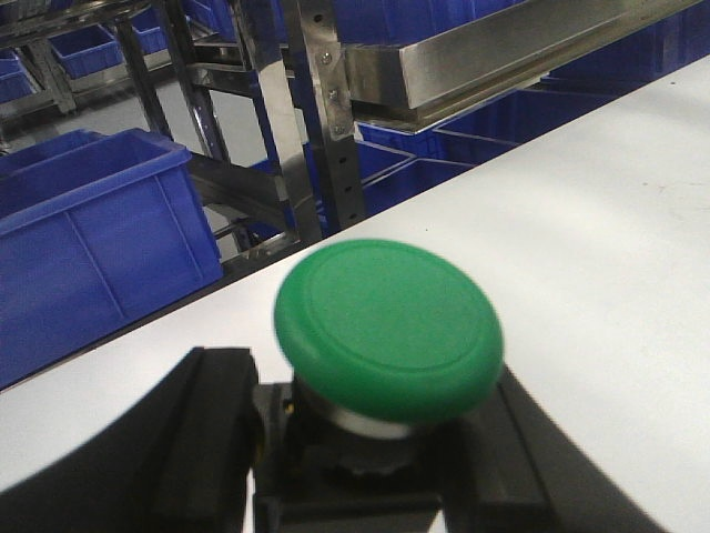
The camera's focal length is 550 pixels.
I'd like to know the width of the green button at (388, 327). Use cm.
3.7
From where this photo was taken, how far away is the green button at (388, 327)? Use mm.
87
